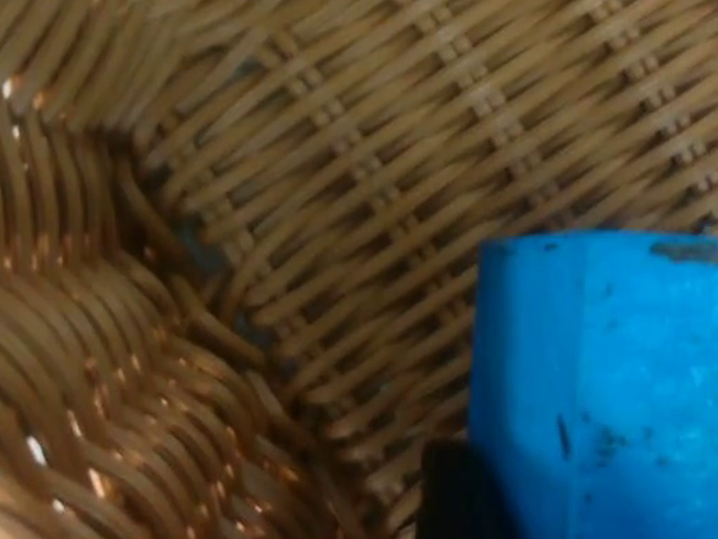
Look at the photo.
Camera distance of the woven floor at (297,122) in mm? Answer in a sentence. It's about 134 mm away.
Is the blue cube at (618,400) more distant from the camera than 40 mm? Reply YES or NO. YES
Pixel (557,259) from the woven floor at (297,122), distance in mm? Tell me briefly. 58 mm
Pixel (152,396) vs pixel (557,259): is the first one nearer the camera? Reply YES or NO. NO
Please tell me the depth of pixel (329,268) as seen from the camera. Use mm. Answer in a sentence. Pixel (329,268) sits about 136 mm away.
Is pixel (546,157) in front of pixel (554,278), as seen from the camera? Reply YES or NO. NO
For this image, is pixel (54,420) less than 200 mm away from the camera? Reply YES or NO. YES
